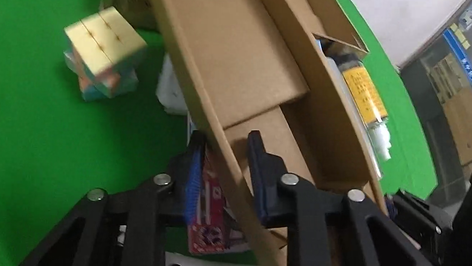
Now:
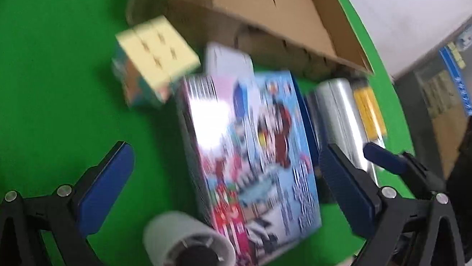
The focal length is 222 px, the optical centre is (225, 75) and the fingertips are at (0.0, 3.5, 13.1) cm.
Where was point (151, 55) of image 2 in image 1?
[95, 42]
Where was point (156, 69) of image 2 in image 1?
[98, 55]
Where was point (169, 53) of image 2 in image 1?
[114, 39]
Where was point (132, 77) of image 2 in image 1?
[80, 66]
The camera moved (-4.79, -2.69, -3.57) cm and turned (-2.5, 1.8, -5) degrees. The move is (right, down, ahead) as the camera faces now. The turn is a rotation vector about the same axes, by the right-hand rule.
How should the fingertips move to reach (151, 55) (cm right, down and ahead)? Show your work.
In image 1: (95, 42)
Lens distortion: too large to triangulate
Depth ~ 17.2 cm
Right of the camera ~ -6.0 cm
Down from the camera ~ -1.6 cm
Offset = (right, down, depth) - fingertips = (-6.0, -1.6, 17.2) - (0.0, 3.5, 13.1) = (-6.0, -5.1, 4.1) cm
If I closed now, would that point be between the fingertips? no
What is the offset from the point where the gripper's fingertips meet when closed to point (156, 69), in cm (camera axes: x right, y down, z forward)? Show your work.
In image 1: (98, 55)
Lens distortion: too large to triangulate
Depth ~ 16.9 cm
Right of the camera ~ -5.4 cm
Down from the camera ~ -0.5 cm
Offset = (right, down, depth) - fingertips = (-5.4, -0.5, 16.9) - (0.0, 3.5, 13.1) = (-5.4, -4.0, 3.8) cm
If I closed now, would that point be between the fingertips? no
